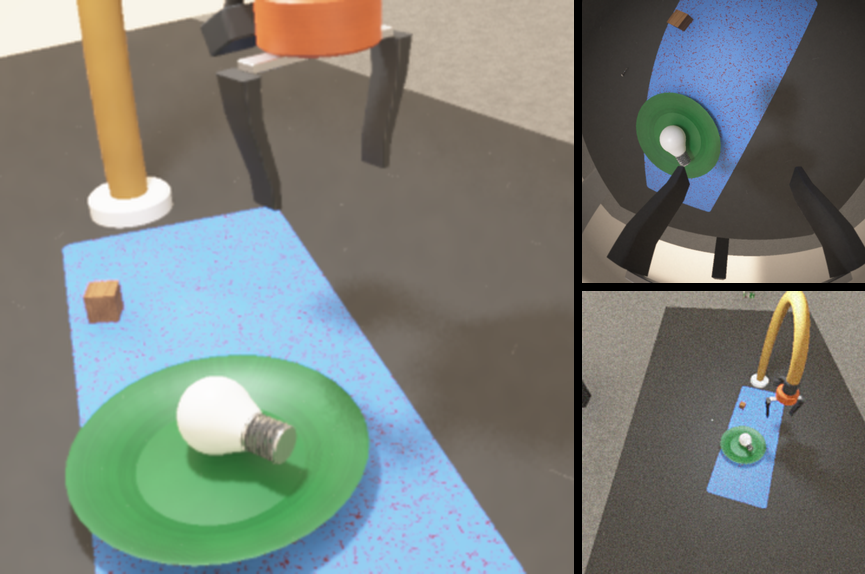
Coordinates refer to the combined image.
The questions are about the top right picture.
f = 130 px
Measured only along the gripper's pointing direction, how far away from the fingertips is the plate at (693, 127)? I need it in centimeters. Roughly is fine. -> Around 14 cm.
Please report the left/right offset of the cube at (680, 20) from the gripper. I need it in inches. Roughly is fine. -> Left 4 in.
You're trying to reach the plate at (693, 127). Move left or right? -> Left.
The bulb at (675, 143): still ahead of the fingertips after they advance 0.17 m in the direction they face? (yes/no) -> No.
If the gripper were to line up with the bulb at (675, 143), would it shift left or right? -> Left.
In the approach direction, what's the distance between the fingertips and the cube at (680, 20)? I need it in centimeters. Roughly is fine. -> Around 12 cm.
